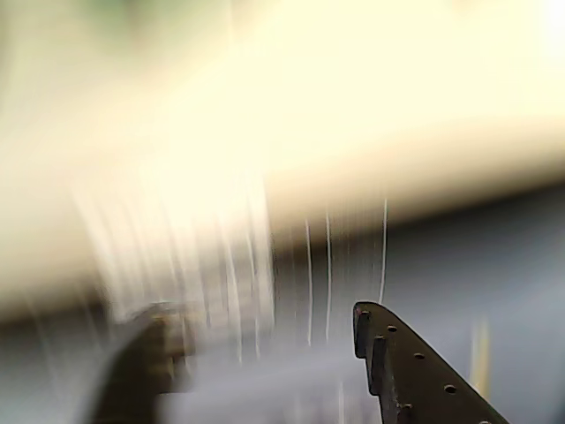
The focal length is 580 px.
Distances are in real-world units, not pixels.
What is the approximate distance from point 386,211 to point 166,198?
8.3cm

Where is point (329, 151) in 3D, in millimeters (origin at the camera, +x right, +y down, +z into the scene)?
(10, -21, 214)

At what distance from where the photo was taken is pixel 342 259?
0.23m

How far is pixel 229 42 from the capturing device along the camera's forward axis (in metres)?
0.20

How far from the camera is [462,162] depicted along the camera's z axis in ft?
0.74

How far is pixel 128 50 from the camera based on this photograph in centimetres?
18.8

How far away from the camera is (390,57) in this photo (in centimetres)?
21.1

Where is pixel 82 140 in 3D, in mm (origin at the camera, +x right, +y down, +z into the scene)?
(-75, -23, 193)

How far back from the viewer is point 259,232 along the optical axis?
0.707 ft

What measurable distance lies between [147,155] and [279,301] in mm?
75

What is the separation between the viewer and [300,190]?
0.21m

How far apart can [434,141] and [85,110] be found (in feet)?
0.42

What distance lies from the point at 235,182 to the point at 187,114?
1.16 inches

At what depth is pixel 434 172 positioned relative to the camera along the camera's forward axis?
225 mm

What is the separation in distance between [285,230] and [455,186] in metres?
0.07

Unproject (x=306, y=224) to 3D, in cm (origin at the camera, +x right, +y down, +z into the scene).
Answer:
(0.2, 0.6, 21.8)

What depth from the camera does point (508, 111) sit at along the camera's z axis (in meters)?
0.23

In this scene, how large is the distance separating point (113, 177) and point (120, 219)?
15 mm
